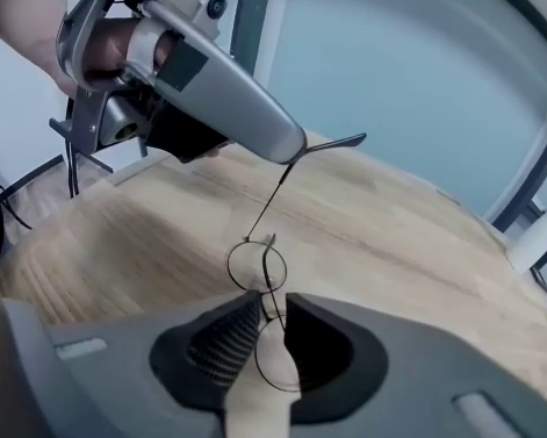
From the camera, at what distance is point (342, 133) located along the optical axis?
2.616ft

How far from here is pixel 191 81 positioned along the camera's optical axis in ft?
0.188

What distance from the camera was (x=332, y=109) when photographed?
0.743 meters

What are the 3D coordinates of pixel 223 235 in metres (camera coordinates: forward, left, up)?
(0.176, 0.051, -0.017)

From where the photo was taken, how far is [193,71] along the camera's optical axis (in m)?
0.055

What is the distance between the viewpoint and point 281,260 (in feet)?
0.560

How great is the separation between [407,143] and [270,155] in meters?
0.961

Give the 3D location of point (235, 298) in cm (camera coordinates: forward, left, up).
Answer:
(9.9, 2.2, -4.7)

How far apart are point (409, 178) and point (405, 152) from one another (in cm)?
43.2

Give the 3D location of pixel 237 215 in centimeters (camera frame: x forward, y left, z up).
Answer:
(20.0, 4.1, 0.4)

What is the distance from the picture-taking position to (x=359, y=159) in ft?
1.437

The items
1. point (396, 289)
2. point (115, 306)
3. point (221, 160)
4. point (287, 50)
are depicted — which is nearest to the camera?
point (115, 306)

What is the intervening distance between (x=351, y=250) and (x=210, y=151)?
181 millimetres

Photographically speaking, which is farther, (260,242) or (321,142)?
(321,142)

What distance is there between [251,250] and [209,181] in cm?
12.3

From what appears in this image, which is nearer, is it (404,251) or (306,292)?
(306,292)

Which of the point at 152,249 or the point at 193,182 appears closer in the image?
the point at 152,249

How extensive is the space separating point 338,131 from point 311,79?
0.289 metres

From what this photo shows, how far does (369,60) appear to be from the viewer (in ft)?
1.783

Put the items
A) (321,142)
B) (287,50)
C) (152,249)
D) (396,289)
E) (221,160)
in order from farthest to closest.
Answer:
(287,50) > (321,142) > (221,160) > (396,289) > (152,249)

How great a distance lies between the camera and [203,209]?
0.639 feet

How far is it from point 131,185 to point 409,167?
42.77 inches

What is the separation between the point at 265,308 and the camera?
135 millimetres
